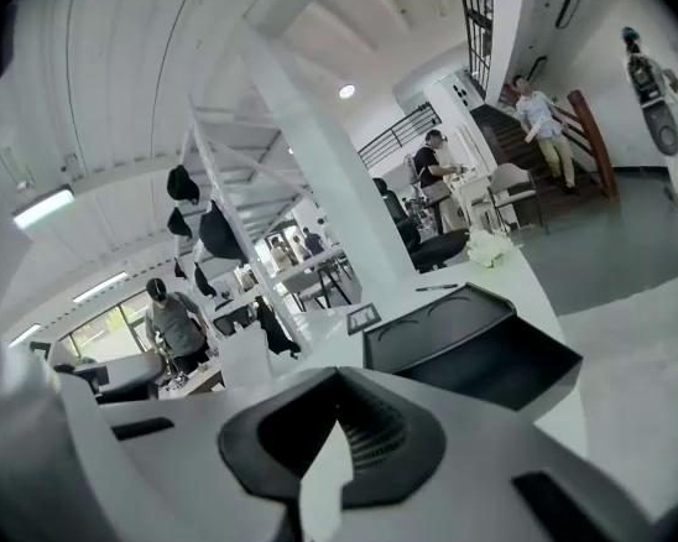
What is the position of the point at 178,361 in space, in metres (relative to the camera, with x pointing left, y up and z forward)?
(1.623, -0.910, 1.404)

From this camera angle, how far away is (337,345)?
0.529 m

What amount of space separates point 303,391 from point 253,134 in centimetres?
130.2

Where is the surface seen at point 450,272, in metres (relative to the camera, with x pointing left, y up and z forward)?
(-0.394, -0.005, 0.596)

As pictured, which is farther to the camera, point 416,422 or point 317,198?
point 317,198

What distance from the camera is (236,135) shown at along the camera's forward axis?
2.762 ft

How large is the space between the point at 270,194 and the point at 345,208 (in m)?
0.433

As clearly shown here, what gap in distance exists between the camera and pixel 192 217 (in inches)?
51.28

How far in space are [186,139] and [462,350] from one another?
1232 mm

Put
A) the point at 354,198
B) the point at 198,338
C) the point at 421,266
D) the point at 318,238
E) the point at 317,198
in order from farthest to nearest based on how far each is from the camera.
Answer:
the point at 318,238, the point at 198,338, the point at 421,266, the point at 317,198, the point at 354,198

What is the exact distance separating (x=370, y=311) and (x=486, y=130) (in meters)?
2.528

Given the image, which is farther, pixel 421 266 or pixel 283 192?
pixel 421 266

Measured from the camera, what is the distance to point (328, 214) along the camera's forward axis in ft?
2.971

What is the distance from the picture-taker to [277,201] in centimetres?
108.1

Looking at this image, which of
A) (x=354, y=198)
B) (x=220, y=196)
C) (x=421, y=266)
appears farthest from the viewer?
(x=421, y=266)

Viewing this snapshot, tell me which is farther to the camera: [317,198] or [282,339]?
[317,198]

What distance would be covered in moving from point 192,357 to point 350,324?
1921 mm

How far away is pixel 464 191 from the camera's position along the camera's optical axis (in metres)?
1.961

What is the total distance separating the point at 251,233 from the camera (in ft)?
4.621

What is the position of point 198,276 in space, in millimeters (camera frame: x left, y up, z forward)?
(973, -33, 1104)

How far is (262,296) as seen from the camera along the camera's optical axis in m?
0.675

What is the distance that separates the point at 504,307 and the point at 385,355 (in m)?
0.197

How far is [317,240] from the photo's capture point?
5.351 meters
